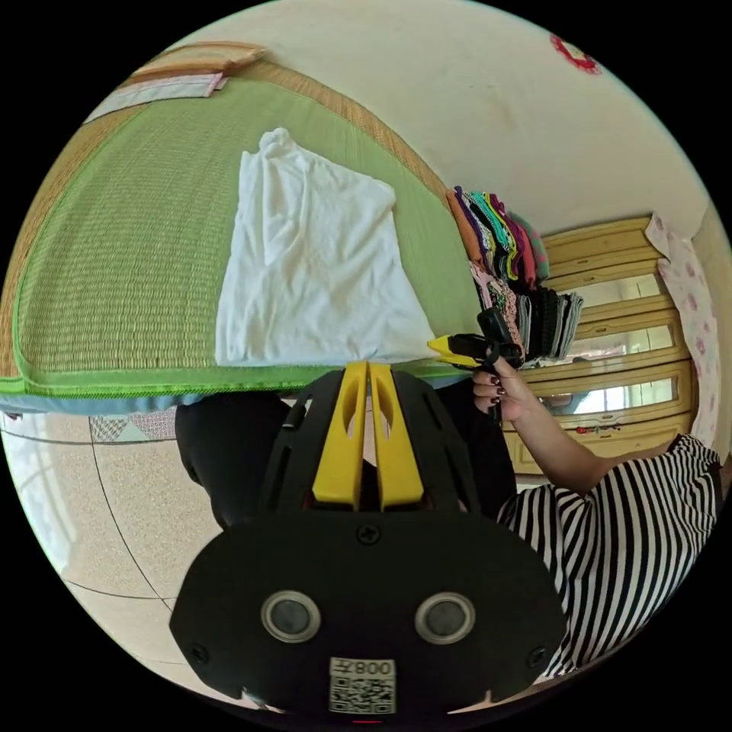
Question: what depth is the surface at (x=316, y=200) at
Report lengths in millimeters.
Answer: 346mm

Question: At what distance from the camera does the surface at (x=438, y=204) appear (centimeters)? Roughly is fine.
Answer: 92cm

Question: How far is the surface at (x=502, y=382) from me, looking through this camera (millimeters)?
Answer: 401mm

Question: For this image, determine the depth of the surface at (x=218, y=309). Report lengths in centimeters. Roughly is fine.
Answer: 22cm

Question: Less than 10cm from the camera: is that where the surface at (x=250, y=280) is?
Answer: no

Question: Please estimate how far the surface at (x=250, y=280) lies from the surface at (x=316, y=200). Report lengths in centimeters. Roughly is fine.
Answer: 25cm

